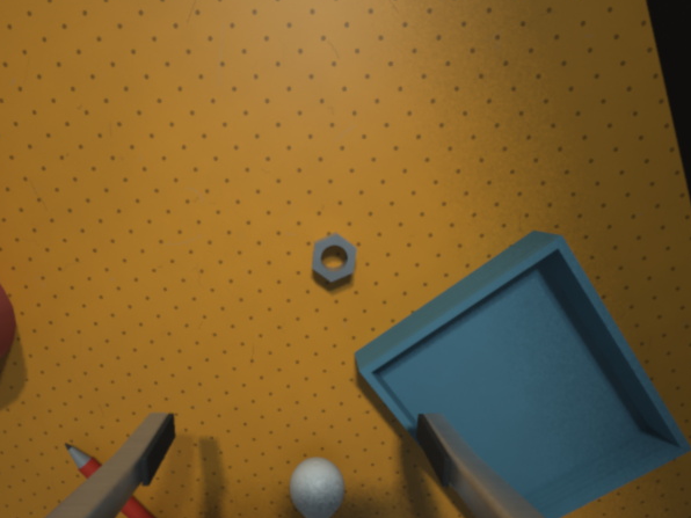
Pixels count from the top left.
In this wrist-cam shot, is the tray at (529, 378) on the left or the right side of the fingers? right
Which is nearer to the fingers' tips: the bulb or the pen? the bulb
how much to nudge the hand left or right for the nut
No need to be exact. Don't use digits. right: two centimetres
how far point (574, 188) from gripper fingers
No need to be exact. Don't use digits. sixteen centimetres
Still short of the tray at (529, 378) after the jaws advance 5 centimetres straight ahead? no
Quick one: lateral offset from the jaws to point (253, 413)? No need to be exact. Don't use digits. left: two centimetres
